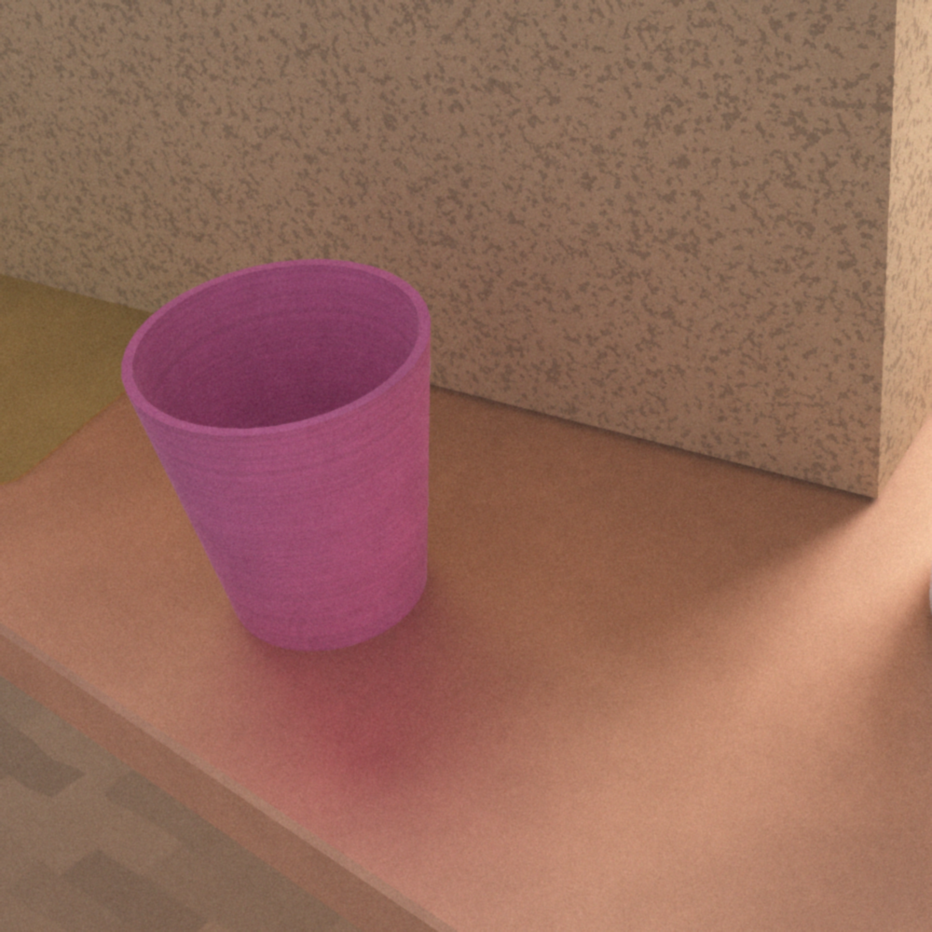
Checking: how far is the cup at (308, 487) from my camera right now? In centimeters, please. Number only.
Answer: 43.9
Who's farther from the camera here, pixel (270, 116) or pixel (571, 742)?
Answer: pixel (270, 116)
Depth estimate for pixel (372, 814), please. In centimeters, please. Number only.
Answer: 43.6
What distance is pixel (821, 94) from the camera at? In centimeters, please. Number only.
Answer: 43.9
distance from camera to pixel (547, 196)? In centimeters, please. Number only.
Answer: 50.8
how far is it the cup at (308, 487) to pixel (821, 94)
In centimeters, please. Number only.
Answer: 16.8
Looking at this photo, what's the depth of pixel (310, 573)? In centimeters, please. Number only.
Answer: 46.2
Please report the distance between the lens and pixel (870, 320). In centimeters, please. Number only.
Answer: 47.3
